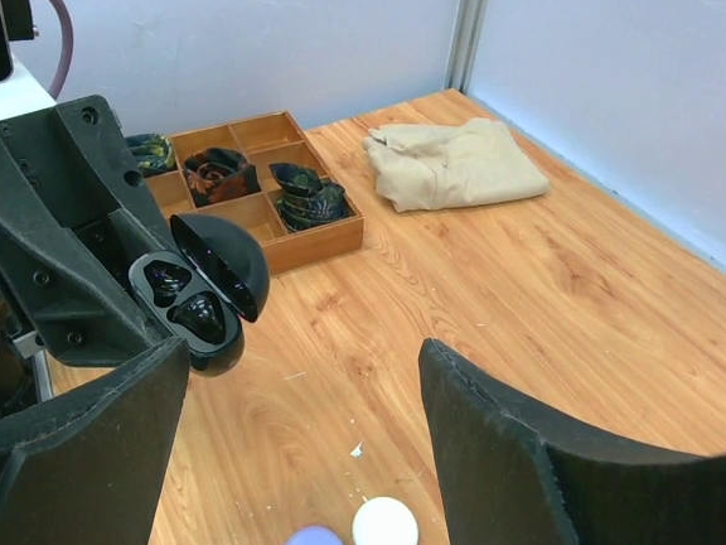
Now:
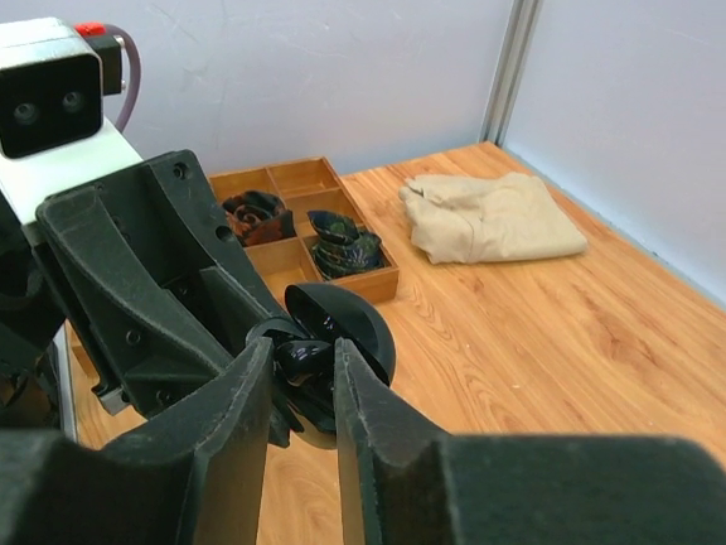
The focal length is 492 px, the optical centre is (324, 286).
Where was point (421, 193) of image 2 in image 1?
[384, 142]
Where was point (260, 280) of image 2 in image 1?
moved
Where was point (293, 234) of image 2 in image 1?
[257, 189]
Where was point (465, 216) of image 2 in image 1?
[429, 163]
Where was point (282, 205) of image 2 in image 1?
[245, 160]
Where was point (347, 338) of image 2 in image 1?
moved
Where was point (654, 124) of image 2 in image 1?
[611, 61]
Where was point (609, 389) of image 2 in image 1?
[568, 322]
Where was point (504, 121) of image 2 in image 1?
[468, 66]
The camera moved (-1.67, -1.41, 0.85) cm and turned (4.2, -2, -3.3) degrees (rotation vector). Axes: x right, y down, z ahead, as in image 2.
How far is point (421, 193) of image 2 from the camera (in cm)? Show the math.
In image 1: (384, 142)
Lens distortion: small
With the camera's turn undone = (384, 142) rotated by (-4.2, 2, 3.3) degrees = (407, 184)
Disparity in x = 407 − 421 = -14 px
Pixels from centre = 407 − 324 = 83 px
Depth = (focal length × move right − pixels from centre × move ahead) / disparity = (492 × (-1.67) − 83 × 0.85) / (-14) = (-821.64 − 70.55) / (-14) = -892.19 / (-14) = 63.7 cm
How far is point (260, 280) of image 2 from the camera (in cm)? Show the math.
In image 1: it moved, so can't triangulate
Depth ≈ 20.0 cm
